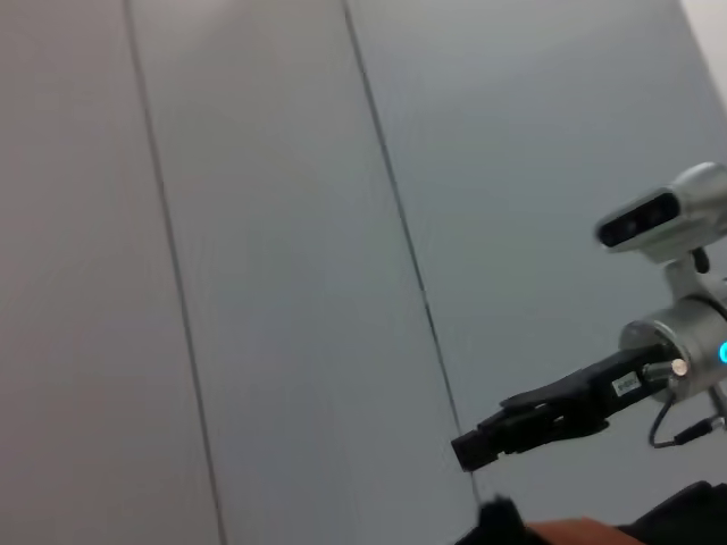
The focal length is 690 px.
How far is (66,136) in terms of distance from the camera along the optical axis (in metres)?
0.764

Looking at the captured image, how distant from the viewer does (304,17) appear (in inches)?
39.65

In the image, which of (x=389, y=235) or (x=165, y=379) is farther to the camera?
(x=389, y=235)

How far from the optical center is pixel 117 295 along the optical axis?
0.732 m

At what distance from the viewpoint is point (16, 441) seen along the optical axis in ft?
2.048

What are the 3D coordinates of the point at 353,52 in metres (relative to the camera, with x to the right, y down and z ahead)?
(-0.003, -0.319, 0.995)

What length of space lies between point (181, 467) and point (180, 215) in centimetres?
27.7

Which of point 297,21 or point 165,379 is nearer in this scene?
point 165,379

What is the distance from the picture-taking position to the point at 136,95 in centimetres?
82.9

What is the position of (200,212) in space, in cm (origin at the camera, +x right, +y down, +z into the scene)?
(-17.9, -7.2, 80.1)

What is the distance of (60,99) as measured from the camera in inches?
30.62

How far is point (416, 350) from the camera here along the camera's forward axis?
894mm

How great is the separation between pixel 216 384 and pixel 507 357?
1.125ft

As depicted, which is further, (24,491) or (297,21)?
(297,21)

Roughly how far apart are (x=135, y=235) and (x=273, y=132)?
24.0cm

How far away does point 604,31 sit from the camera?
82.2cm

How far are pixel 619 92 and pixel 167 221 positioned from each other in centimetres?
53.9

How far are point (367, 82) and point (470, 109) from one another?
16.7 centimetres

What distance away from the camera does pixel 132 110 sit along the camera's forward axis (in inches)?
32.27

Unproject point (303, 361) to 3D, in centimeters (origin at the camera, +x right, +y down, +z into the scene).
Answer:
(-6.0, 10.0, 80.1)

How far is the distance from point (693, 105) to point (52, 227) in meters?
0.694
